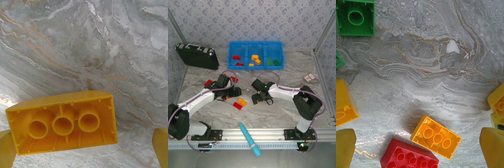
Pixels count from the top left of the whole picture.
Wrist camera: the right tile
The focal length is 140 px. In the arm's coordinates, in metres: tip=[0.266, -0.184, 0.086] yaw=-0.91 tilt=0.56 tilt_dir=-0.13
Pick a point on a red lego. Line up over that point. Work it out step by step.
Red lego: pixel (407, 157)
Spot straight below the gripper: (391, 110)
Offset right in the image: about 0.014 m
Offset up in the image: about -0.051 m
Image right, in the arm's axes = (cos(yaw), sin(yaw)) = (cos(-0.91), sin(-0.91)) = (0.614, -0.790)
Image up, in the arm's axes = (-sin(yaw), cos(yaw)) = (0.790, 0.614)
Move = offset right * image right + offset up * image up = 0.014 * (0.614, -0.790) + (-0.051) * (0.790, 0.614) = (-0.032, -0.042) m
Goal = tip + move = (0.266, -0.184) + (-0.032, -0.042) = (0.234, -0.226) m
Distance to move = sqrt((-0.032)^2 + (-0.042)^2) = 0.053 m
Lined up before moving (within 0.02 m)? 0.053 >= 0.02, so no
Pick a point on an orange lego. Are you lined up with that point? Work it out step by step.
Orange lego: pixel (435, 137)
Spot straight below the gripper: (391, 110)
Offset right in the image: about 0.050 m
Offset up in the image: about -0.034 m
Image right, in the arm's axes = (cos(yaw), sin(yaw)) = (cos(-0.91), sin(-0.91)) = (0.614, -0.790)
Image up, in the arm's axes = (-sin(yaw), cos(yaw)) = (0.790, 0.614)
Move = offset right * image right + offset up * image up = 0.050 * (0.614, -0.790) + (-0.034) * (0.790, 0.614) = (0.004, -0.060) m
Goal = tip + move = (0.266, -0.184) + (0.004, -0.060) = (0.270, -0.244) m
Distance to move = sqrt(0.004^2 + (-0.060)^2) = 0.060 m
Lined up (within 0.02 m)? 0.060 >= 0.02, so no
